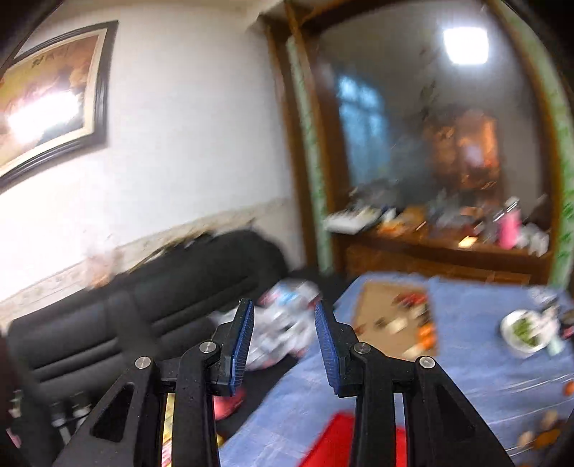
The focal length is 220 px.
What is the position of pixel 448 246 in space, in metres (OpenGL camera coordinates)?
(0.677, 0.004, -0.723)

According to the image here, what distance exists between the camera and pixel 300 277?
4.243 ft

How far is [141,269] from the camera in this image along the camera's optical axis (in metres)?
0.95

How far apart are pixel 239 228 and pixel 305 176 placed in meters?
0.55

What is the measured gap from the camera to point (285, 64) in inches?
44.70

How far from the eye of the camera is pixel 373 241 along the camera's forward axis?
103.4 cm

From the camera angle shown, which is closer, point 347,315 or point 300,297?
point 347,315

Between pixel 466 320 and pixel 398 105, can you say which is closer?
pixel 466 320

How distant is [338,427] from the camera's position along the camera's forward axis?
25.7cm

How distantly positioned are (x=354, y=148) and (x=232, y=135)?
2.562 feet

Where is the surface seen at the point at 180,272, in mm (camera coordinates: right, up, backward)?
(-510, -121, -1003)

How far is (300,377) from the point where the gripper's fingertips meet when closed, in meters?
0.36

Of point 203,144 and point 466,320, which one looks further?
point 203,144

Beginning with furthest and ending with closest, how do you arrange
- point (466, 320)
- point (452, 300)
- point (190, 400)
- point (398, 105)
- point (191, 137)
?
point (191, 137), point (398, 105), point (452, 300), point (466, 320), point (190, 400)

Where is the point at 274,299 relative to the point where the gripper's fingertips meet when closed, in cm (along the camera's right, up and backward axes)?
(-4.1, -20.5, -87.3)

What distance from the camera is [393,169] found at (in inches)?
40.75

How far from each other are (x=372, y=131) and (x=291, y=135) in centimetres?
51.4

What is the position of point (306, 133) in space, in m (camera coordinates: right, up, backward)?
(0.154, 0.756, -1.316)

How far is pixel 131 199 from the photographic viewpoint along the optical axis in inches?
37.27

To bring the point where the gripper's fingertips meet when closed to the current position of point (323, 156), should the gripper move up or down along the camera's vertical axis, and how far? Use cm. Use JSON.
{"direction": "up", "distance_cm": 53.6}

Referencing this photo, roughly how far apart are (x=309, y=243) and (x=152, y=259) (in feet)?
3.30

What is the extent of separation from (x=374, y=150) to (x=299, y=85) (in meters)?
0.70

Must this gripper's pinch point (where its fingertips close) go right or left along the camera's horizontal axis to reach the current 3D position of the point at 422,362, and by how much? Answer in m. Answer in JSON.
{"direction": "right", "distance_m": 0.054}

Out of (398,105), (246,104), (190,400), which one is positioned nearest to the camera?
(190,400)

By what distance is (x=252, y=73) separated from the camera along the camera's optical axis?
4.210ft

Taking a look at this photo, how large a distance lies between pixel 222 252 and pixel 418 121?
4.049 ft

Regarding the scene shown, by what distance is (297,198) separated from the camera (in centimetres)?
140.1
